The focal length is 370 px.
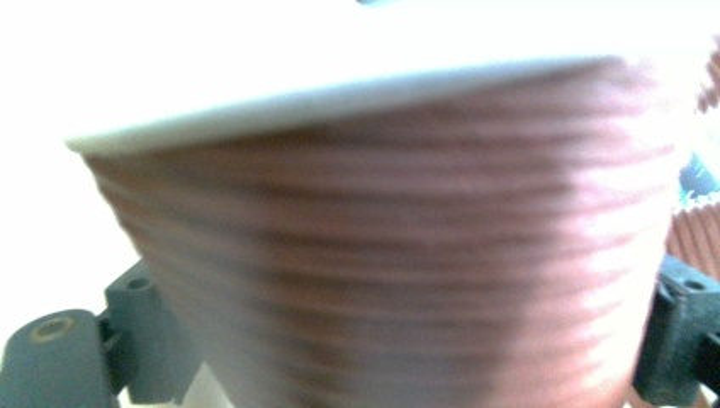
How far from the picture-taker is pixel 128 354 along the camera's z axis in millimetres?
68

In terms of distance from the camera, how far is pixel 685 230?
14.3 centimetres

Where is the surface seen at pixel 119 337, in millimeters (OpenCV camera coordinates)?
(-44, 24, 67)

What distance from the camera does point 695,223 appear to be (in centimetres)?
14.3

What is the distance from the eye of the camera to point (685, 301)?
64mm

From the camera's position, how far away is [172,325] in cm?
6.8

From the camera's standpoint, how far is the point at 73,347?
0.057 m

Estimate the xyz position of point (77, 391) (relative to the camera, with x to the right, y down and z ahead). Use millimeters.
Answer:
(-38, 26, 50)

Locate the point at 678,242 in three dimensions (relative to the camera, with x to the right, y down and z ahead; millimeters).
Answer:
(124, 15, 142)

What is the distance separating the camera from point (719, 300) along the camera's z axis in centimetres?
6.7

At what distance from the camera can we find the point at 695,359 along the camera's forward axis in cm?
6.8

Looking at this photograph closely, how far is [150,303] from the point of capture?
0.217 feet
